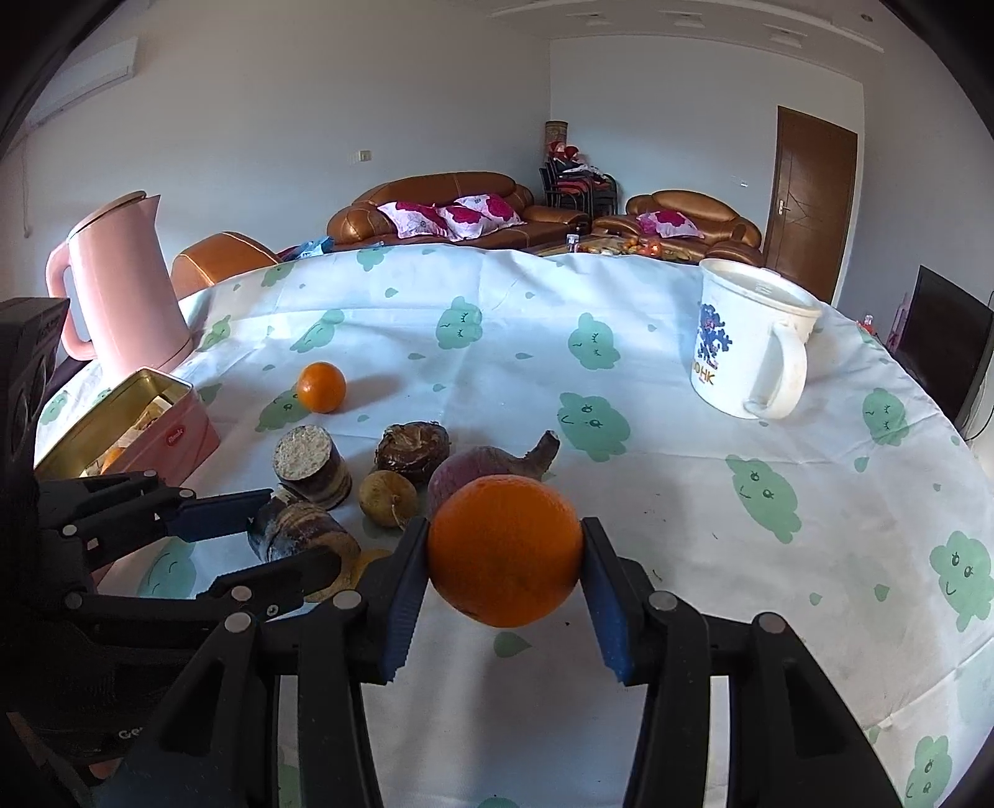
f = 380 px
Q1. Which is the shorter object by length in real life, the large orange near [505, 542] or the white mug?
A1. large orange

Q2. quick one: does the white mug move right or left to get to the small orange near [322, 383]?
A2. left

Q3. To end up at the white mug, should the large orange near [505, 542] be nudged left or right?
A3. right

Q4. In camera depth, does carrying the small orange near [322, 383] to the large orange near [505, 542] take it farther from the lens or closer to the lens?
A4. closer

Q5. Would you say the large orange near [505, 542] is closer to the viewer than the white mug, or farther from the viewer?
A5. closer

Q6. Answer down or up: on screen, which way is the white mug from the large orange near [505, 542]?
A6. up

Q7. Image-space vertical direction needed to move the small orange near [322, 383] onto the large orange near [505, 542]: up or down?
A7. down

